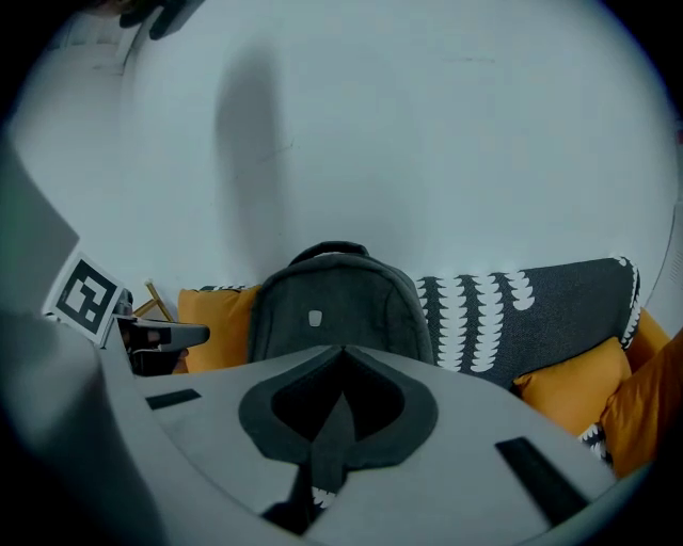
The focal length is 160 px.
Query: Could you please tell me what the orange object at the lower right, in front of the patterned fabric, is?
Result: An orange cushion.
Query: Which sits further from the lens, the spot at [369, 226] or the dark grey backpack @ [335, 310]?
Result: spot at [369, 226]
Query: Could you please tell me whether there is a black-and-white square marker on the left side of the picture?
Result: Yes, there is a black-and-white square marker on the left.
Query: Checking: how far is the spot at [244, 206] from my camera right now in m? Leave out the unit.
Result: 0.357
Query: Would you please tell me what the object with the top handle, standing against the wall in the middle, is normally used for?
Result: It is normally used for carrying belongings on one's back.
